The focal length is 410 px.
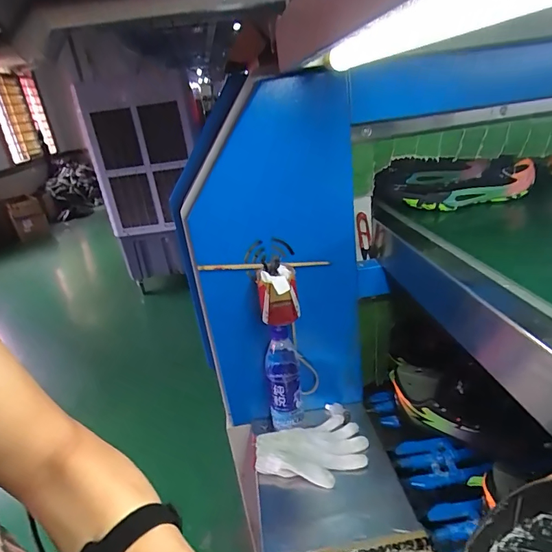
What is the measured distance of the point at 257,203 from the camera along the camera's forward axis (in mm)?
841

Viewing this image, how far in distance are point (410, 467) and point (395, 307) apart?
11.49 inches

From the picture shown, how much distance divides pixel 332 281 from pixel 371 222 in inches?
6.03

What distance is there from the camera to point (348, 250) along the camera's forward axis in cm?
77.6

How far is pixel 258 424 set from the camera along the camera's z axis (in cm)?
83.5

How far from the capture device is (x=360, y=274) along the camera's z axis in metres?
0.771

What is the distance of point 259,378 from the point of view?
0.814 meters

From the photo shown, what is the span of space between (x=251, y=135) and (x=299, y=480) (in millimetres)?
602

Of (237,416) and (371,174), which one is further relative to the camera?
(237,416)

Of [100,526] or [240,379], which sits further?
[240,379]

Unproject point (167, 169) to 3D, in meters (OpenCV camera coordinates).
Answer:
(-0.752, -0.738, 2.800)

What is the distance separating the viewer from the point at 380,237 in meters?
0.735

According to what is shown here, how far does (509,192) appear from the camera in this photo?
2.372 feet

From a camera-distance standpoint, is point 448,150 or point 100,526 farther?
point 448,150

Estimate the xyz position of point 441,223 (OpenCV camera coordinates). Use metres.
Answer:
(0.294, -0.093, 0.720)

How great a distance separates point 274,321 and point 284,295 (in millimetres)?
54

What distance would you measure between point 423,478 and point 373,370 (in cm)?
26.0

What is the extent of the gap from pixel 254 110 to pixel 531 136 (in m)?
0.478

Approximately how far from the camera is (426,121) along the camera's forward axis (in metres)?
0.671

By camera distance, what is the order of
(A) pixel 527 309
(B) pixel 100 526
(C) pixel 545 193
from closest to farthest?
(B) pixel 100 526 < (A) pixel 527 309 < (C) pixel 545 193

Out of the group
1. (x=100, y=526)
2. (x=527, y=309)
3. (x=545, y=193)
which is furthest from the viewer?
(x=545, y=193)

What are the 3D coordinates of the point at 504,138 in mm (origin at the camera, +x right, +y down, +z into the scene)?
(399, -240, 706)

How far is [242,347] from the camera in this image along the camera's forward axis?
0.792 meters
